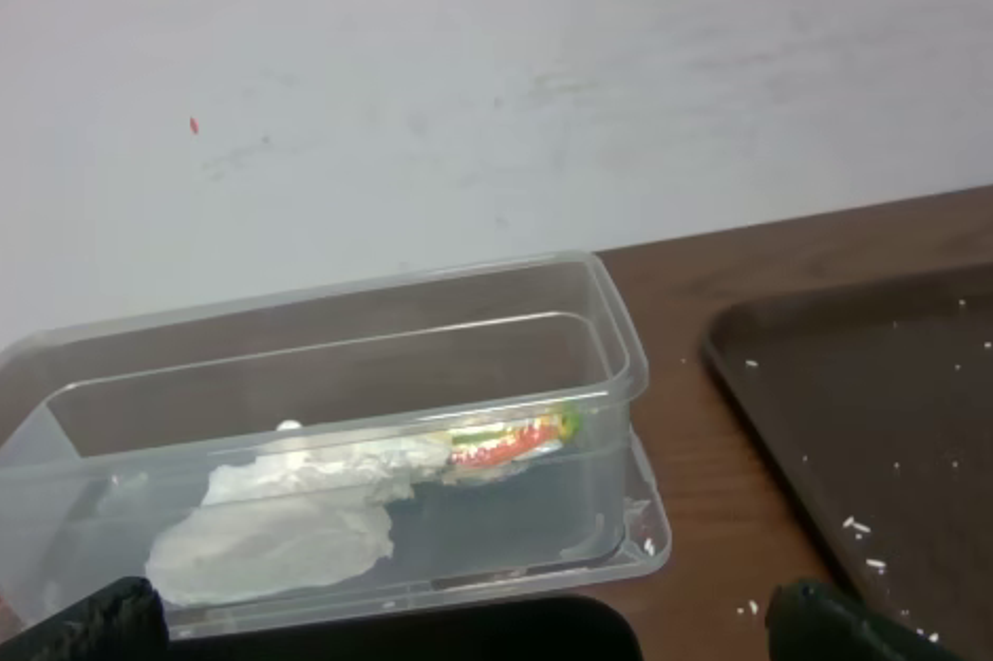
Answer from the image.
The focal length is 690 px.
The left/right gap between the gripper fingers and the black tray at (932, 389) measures 26 cm right.
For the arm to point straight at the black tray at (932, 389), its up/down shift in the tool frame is 10 cm down.
